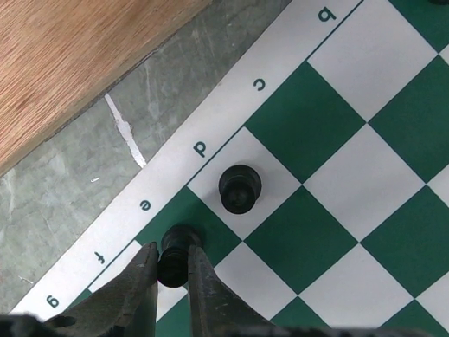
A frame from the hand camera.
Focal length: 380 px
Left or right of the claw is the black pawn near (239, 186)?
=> Right
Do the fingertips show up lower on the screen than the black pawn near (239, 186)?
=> Yes
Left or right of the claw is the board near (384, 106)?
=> Right
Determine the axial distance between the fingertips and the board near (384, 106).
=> About 2.0 in
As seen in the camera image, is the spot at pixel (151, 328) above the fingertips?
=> No
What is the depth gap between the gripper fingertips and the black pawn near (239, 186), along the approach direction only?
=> About 0.4 in
